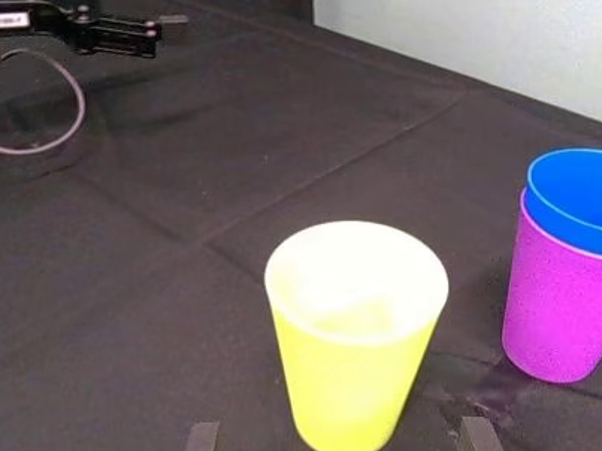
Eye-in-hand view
Estimate the camera's range to pixel column 26, row 306. Roughly is fine. Answer in a sentence. Relative to the camera, pixel column 26, row 306 sits at a depth of 31 centimetres.
What's the camera's distance to pixel column 569, row 190? Roughly is fine. Answer in a sentence. The distance from the camera to pixel column 569, row 190 comes out to 27 centimetres.
How far back from the lens is pixel column 457, row 91? Roughly is fine. Answer in a sentence. Looking through the camera, pixel column 457, row 91 is about 53 centimetres away.
Please estimate how far pixel column 410, row 336 lies from pixel column 26, row 306. Roughly is fine. Answer in a sentence. The distance from pixel column 410, row 336 to pixel column 26, row 306 is 22 centimetres.
